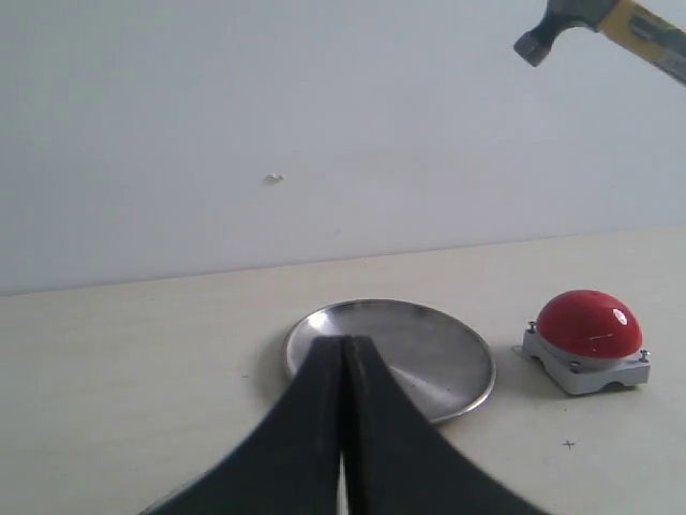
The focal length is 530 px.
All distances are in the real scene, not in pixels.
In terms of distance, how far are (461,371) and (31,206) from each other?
0.509m

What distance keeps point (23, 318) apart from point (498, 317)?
0.532 metres

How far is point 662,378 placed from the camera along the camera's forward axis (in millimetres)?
505

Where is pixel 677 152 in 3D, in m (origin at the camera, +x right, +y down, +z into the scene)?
(0.552, -0.132, 0.872)

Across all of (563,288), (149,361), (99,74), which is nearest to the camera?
(149,361)

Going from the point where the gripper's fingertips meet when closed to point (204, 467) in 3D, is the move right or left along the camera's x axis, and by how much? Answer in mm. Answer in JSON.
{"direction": "left", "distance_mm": 101}

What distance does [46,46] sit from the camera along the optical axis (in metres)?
0.559

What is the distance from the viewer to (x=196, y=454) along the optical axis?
15.78 inches

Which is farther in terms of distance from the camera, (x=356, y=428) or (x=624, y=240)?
(x=624, y=240)

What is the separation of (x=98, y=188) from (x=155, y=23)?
20.1cm

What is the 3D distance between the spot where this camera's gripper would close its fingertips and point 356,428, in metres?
0.035

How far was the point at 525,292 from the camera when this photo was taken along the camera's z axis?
2.218ft

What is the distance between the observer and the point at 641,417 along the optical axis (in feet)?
1.480

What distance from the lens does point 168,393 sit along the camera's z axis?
467 mm

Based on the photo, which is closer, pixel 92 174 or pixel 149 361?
pixel 149 361

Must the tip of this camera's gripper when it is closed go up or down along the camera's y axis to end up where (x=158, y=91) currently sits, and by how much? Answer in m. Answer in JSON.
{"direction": "up", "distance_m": 0.194}

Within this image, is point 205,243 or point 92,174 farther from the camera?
point 205,243

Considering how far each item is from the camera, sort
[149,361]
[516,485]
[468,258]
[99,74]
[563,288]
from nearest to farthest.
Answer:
[516,485] < [149,361] < [99,74] < [563,288] < [468,258]

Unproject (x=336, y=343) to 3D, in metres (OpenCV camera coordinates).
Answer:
(-0.001, 0.023, 0.110)

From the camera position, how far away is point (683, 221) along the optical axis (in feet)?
3.086

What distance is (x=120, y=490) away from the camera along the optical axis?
0.368 m

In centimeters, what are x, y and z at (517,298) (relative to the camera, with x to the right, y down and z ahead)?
(21.8, 8.1, 65.6)

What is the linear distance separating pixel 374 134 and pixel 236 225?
0.220 meters

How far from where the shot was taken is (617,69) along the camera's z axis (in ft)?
2.547

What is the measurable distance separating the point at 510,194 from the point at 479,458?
1.607 ft

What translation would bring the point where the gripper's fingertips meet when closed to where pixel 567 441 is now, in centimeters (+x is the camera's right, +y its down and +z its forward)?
(17.8, 13.3, 30.3)

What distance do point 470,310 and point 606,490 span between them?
0.266m
